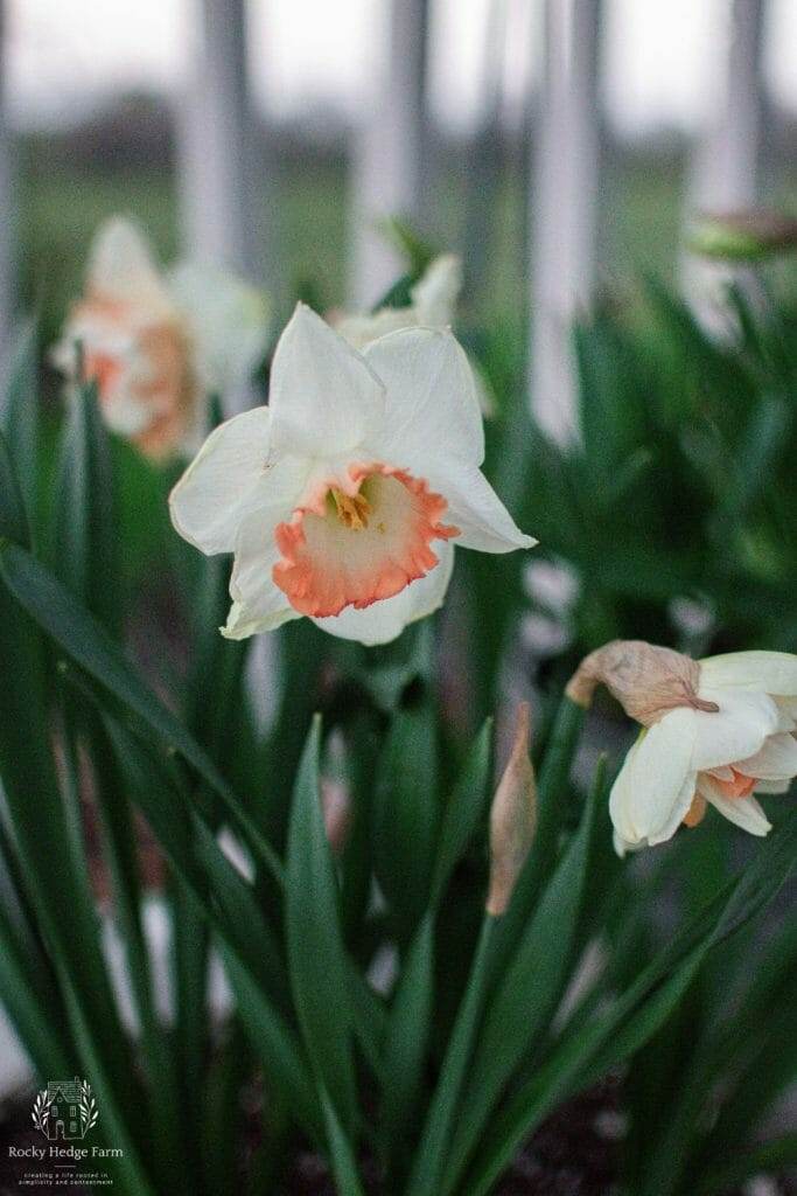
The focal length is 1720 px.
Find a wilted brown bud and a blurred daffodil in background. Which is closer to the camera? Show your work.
Wilted brown bud: at (512, 816), depth ≈ 43.0 cm
Blurred daffodil in background: at (160, 340), depth ≈ 60.4 cm
Comparison: 43.0 < 60.4
Closer to the camera: wilted brown bud
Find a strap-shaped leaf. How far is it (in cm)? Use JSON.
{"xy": [530, 986], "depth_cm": 45.3}
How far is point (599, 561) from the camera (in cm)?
64.5
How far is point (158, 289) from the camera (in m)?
0.617
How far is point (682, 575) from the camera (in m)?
0.668
